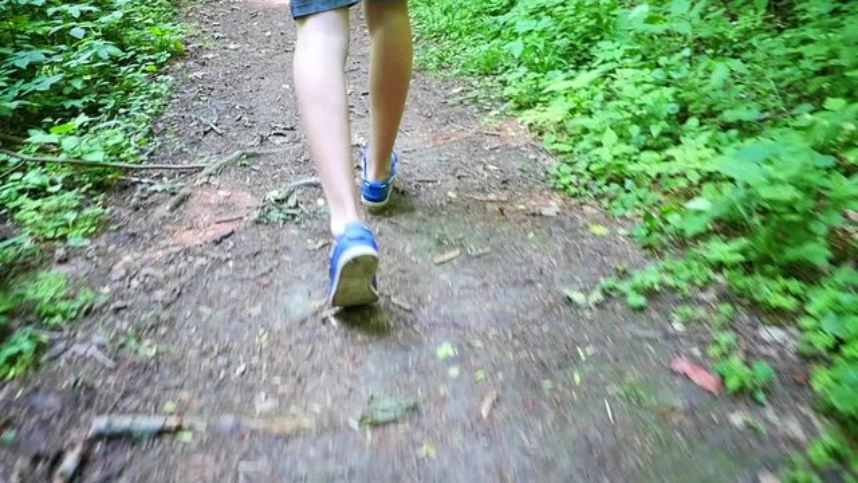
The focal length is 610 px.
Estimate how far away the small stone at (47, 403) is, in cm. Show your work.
Endpoints: (27, 401), (62, 401)
Real size ≈ 7.8 cm
Size in the image = 62 − 27 = 35 px
Distance from the camera = focal length × real size / size in the image = 610 × 7.8 / 35 = 135.9 cm
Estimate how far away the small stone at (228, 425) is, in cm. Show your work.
Endpoints: (208, 422), (243, 425)
Real size ≈ 7.7 cm
Size in the image = √((243 − 208)² + (425 − 422)²) = 35 px
Distance from the camera = focal length × real size / size in the image = 610 × 7.7 / 35 = 134.2 cm
